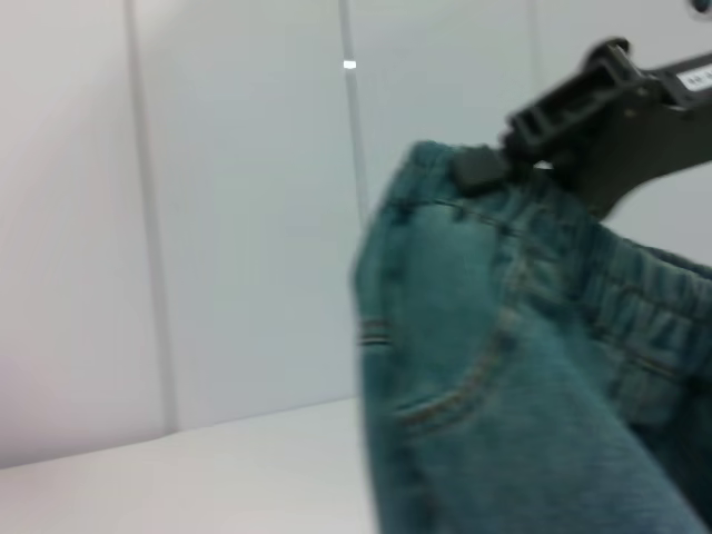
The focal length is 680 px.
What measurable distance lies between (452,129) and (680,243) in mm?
407

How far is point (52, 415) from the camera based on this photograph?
93.7cm

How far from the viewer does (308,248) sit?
1.159m

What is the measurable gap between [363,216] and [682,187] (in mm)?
546

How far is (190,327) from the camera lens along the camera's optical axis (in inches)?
41.01

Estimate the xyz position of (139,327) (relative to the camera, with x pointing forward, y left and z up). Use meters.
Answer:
(1.003, 0.308, -0.084)

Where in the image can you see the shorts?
(502, 378)

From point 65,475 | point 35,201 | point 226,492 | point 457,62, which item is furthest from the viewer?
point 457,62

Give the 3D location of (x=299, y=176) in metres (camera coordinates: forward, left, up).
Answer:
(1.158, 0.084, 0.162)

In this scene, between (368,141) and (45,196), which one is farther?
(368,141)

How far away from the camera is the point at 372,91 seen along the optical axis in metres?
1.209

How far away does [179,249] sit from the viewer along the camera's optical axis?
1042 mm

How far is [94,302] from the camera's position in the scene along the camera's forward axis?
3.194 ft

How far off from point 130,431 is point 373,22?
0.801 m

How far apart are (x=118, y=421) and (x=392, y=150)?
2.085 feet

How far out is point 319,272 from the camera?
1.168 metres

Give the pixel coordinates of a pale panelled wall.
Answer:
(224, 199)

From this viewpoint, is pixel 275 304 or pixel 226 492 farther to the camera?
pixel 275 304

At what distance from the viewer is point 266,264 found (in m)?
1.115
